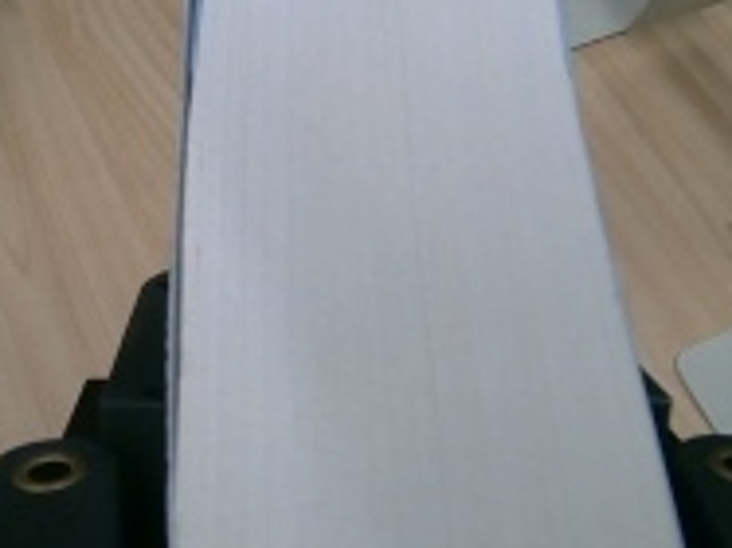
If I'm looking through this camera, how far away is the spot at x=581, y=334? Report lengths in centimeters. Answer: 7.7 centimeters
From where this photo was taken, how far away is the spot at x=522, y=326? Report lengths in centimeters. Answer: 7.7 centimeters
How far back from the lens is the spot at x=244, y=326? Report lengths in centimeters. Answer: 7.4 centimeters
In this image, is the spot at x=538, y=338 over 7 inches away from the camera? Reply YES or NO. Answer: NO
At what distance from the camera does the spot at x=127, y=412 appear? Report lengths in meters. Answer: 0.075 meters
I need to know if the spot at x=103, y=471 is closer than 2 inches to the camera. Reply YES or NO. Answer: NO
